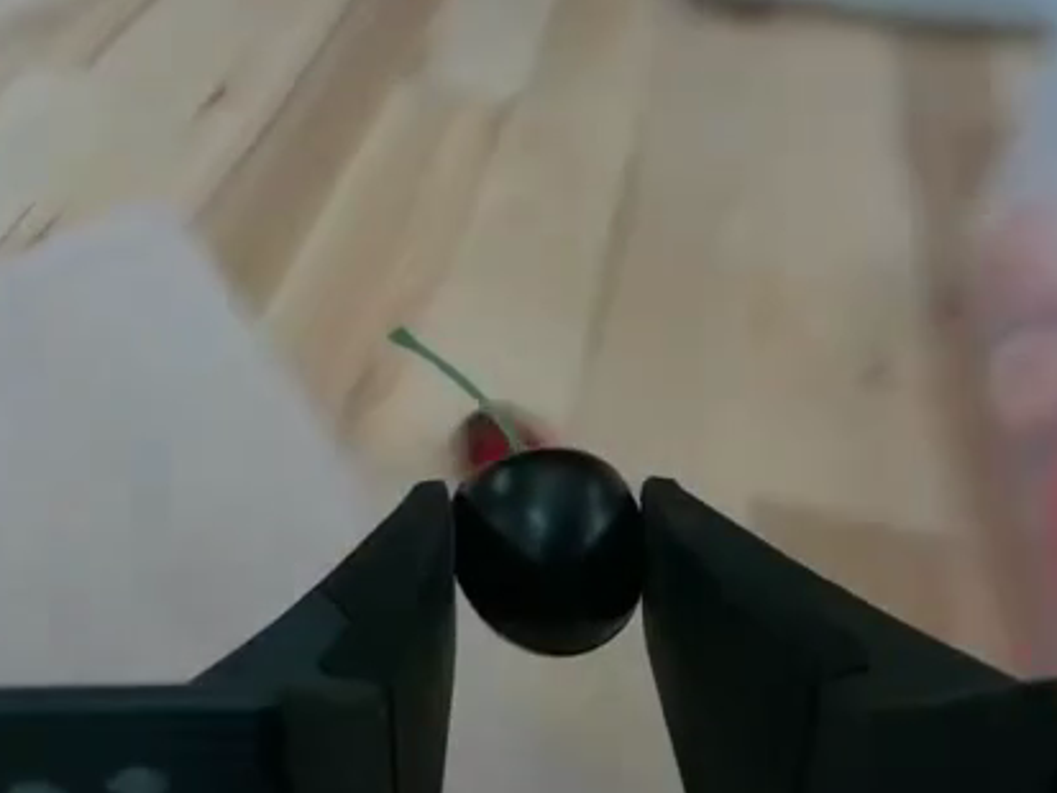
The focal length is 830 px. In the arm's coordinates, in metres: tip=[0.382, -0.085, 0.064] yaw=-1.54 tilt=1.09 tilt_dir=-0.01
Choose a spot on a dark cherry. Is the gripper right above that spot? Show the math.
Dark cherry: at (541, 551)
Where the gripper would land: (543, 520)
Gap right in the picture ≈ -0.002 m
Gap up in the picture ≈ -0.010 m
Picture right, in the arm's axes = (cos(yaw), sin(yaw)) = (cos(-1.54), sin(-1.54)) = (0.031, -1.000)
Picture up, in the arm's axes = (-sin(yaw), cos(yaw)) = (1.000, 0.031)
Move = gap right · picture right + gap up · picture up = -0.002 · (0.031, -1.000) + (-0.010) · (1.000, 0.031) = (-0.010, 0.002) m
New position = tip + move = (0.382, -0.085) + (-0.010, 0.002) = (0.372, -0.083) m
Length of the move = √((-0.010)² + 0.002²) = 0.010 m
Lined up (within 0.02 m)? 0.010 < 0.02, so yes
